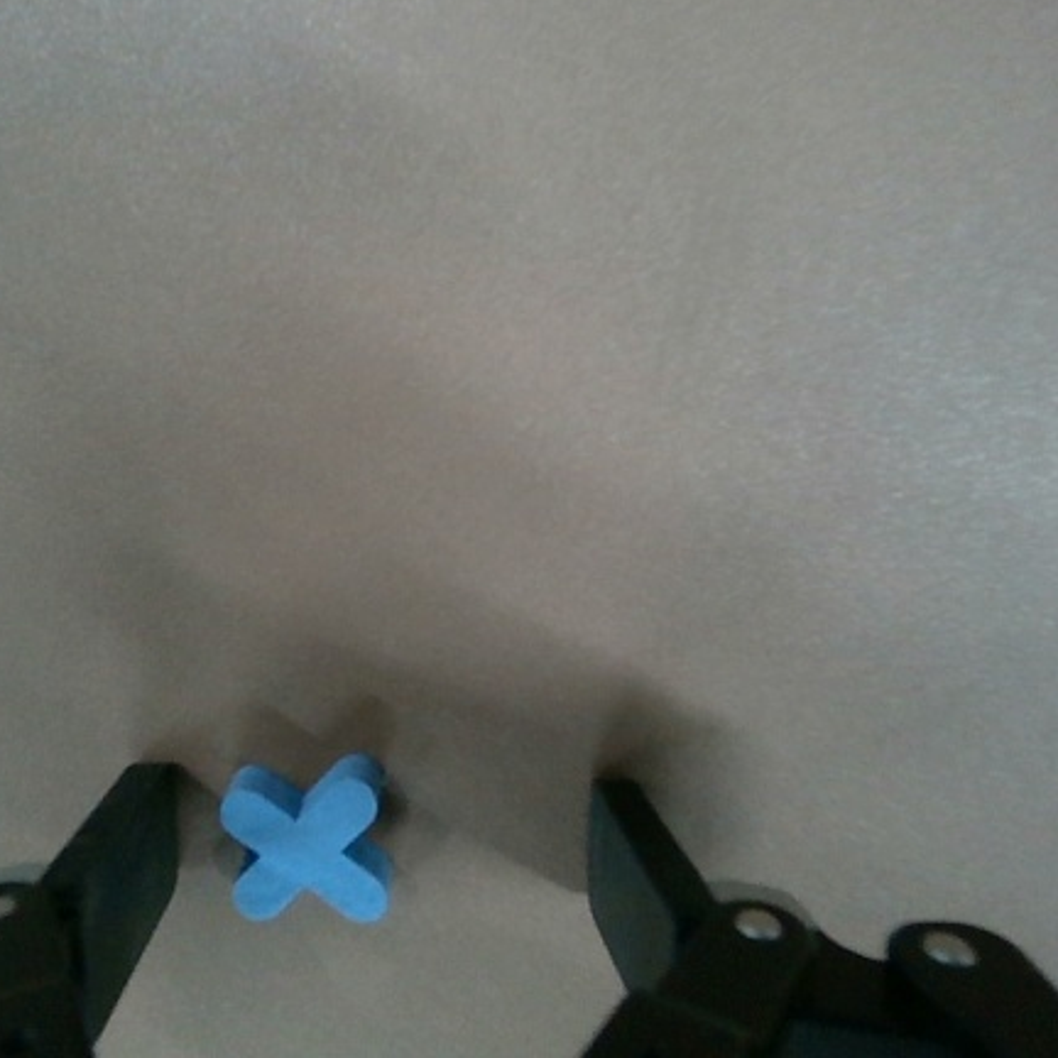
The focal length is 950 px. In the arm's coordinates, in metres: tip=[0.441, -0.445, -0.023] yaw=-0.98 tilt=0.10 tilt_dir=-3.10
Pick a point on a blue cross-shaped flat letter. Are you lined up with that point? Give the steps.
Blue cross-shaped flat letter: pixel (307, 836)
Where the gripper would land: (384, 839)
Error right in the picture ≈ -0.008 m
Error up in the picture ≈ 0.014 m
Picture right, in the arm's axes = (cos(yaw), sin(yaw)) = (cos(-0.98), sin(-0.98)) = (0.557, -0.830)
Picture up, in the arm's axes = (-sin(yaw), cos(yaw)) = (0.830, 0.557)
Move = error right × picture right + error up × picture up = -0.008 × (0.557, -0.830) + 0.014 × (0.830, 0.557) = (0.007, 0.014) m
New position = tip + move = (0.441, -0.445) + (0.007, 0.014) = (0.448, -0.431) m
Length of the move = √(0.007² + 0.014²) = 0.016 m
Lined up (within 0.02 m)? 0.016 < 0.02, so yes
